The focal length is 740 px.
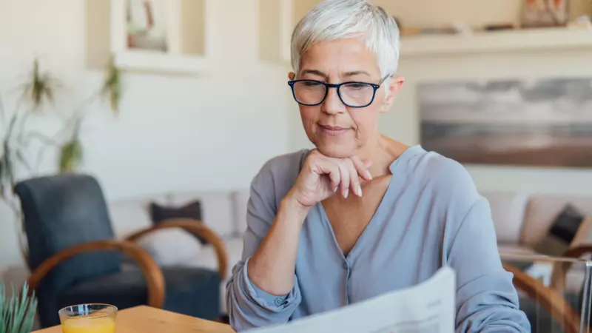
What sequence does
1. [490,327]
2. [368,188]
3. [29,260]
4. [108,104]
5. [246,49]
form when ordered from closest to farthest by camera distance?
[490,327]
[368,188]
[29,260]
[108,104]
[246,49]

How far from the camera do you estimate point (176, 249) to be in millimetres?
3750

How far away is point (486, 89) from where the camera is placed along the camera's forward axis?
16.9 ft

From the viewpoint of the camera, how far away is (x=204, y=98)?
5.16 metres

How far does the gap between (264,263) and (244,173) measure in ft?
14.0

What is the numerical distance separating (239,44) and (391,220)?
430cm

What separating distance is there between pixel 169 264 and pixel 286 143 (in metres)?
2.39

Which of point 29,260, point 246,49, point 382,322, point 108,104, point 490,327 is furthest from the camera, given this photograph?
point 246,49

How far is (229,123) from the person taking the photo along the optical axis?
539 centimetres

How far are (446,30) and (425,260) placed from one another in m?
4.10

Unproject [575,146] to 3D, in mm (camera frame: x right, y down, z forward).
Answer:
(1855, -135, 4906)

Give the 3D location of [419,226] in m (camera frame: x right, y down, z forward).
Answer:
(0.22, 0.11, 1.33)

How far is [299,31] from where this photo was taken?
1298 mm

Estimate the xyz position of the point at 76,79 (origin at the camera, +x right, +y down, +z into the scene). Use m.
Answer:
(-1.26, -0.50, 4.25)

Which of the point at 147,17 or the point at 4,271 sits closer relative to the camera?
the point at 4,271

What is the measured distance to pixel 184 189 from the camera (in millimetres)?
5074

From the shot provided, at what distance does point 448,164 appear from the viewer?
53.4 inches

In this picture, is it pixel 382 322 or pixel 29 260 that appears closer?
pixel 382 322

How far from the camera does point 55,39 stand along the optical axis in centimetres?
413

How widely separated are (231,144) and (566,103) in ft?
7.67

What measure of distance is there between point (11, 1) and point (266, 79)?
224 centimetres

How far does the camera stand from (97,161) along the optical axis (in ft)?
14.4
